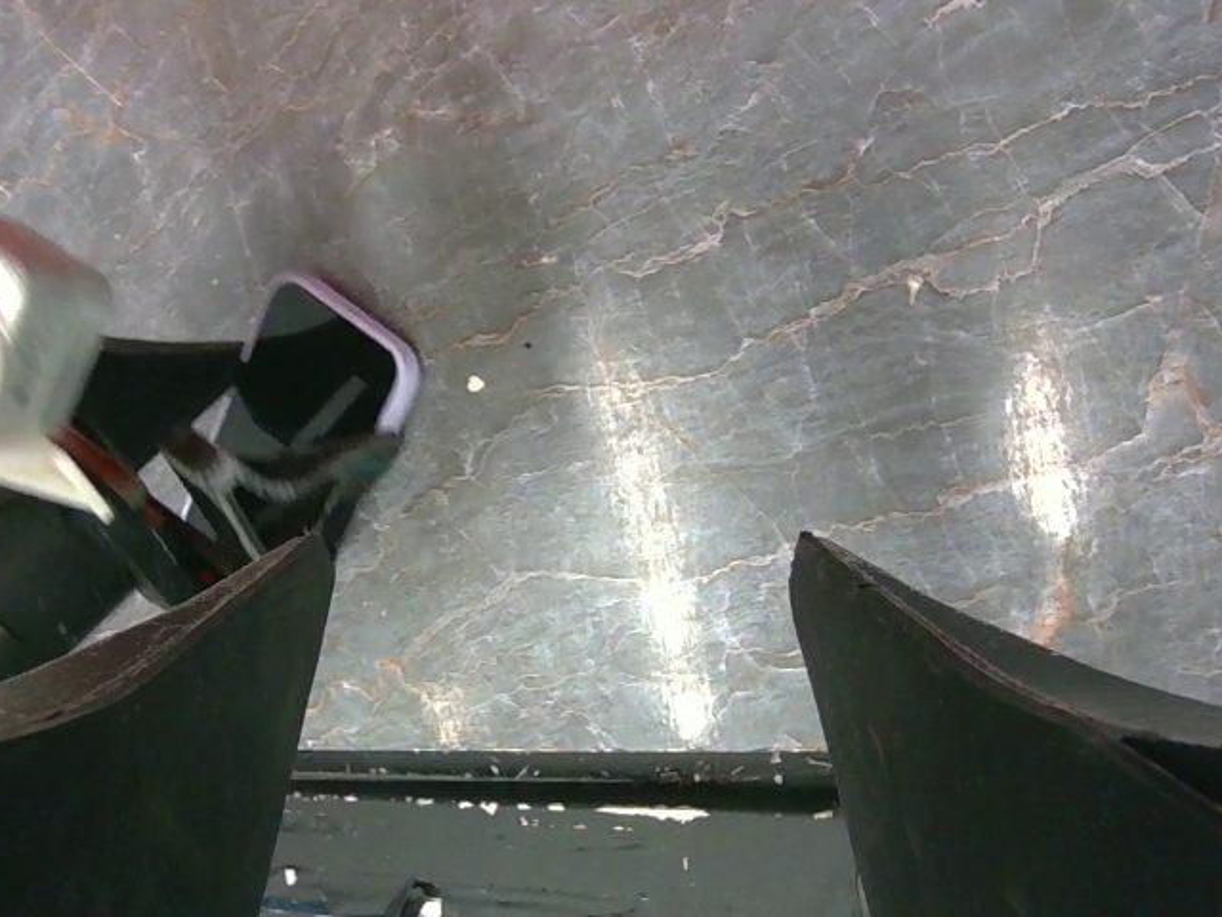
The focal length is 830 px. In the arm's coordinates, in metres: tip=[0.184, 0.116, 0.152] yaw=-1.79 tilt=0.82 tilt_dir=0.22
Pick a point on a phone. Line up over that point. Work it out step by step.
Phone: pixel (327, 377)
Spot straight below the gripper: (738, 447)
Error right in the image ≈ -0.160 m
Error up in the image ≈ 0.022 m
Image right, in the arm's axes = (cos(yaw), sin(yaw)) = (cos(-1.79), sin(-1.79)) = (-0.217, -0.976)
Image up, in the arm's axes = (-sin(yaw), cos(yaw)) = (0.976, -0.217)
Move = error right × image right + error up × image up = -0.160 × (-0.217, -0.976) + 0.022 × (0.976, -0.217) = (0.056, 0.151) m
New position = tip + move = (0.184, 0.116) + (0.056, 0.151) = (0.240, 0.267) m
Length of the move = √(0.056² + 0.151²) = 0.161 m
Lined up before moving (within 0.02 m)? 0.161 ≥ 0.02, so no
